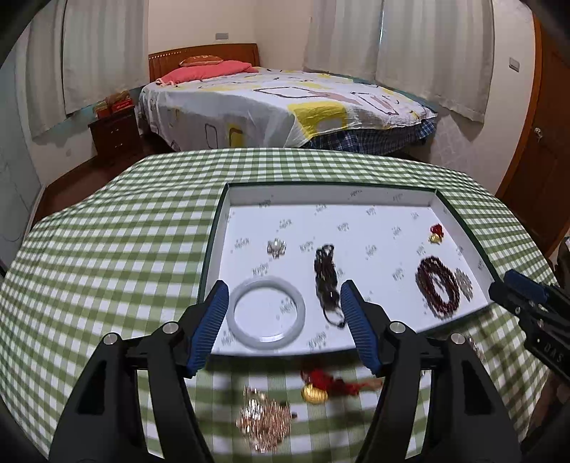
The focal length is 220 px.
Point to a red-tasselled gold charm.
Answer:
(321, 390)

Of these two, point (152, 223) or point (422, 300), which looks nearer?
point (422, 300)

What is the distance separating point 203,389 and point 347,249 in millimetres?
208

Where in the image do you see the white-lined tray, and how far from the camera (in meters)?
(331,194), 0.299 meters

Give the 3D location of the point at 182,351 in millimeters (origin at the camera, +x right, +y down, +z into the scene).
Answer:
(-38, 45, 65)

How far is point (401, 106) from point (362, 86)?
0.45m

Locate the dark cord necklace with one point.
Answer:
(327, 276)

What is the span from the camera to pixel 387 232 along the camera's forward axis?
0.27 meters

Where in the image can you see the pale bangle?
[268, 312]

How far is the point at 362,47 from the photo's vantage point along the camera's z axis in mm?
1248

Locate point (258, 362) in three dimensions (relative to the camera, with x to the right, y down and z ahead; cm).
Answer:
(-2.2, 10.7, 15.5)

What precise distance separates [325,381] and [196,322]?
0.379 feet

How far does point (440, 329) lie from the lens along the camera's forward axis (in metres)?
0.15

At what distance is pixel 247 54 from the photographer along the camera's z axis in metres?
2.07

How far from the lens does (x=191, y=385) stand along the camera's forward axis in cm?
13.3

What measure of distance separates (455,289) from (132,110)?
2.24 m

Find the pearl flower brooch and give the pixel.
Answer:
(276, 248)

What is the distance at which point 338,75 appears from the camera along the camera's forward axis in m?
1.57

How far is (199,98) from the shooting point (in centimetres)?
74.8

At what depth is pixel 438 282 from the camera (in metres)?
0.21

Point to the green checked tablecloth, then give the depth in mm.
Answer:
(107,249), 227 mm

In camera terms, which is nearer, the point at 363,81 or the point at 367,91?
the point at 367,91

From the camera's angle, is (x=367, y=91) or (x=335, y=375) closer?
(x=335, y=375)
